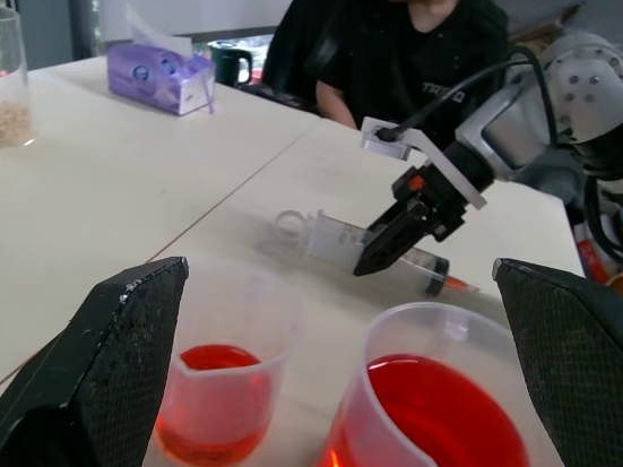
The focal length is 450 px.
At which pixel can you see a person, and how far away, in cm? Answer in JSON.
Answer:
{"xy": [412, 35], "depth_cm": 95.5}

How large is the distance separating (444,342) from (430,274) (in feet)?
0.500

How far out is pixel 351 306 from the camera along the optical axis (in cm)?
36.1

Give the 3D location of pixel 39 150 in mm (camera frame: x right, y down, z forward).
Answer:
(-289, -88, 462)

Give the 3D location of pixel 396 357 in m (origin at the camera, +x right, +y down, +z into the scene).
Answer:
(0.043, 0.063, 0.224)

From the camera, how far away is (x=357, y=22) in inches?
38.77

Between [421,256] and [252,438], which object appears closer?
[252,438]

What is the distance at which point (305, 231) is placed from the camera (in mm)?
388

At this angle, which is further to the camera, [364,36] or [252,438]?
[364,36]

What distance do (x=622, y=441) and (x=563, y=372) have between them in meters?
0.015

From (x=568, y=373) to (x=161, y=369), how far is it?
0.236 ft

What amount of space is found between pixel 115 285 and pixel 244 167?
473mm

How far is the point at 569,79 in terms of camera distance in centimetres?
31.2

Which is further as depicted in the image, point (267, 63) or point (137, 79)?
point (267, 63)

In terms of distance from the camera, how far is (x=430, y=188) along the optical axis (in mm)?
348

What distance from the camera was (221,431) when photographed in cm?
21.9

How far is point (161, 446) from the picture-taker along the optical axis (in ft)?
0.761

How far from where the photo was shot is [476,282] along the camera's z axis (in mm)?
424
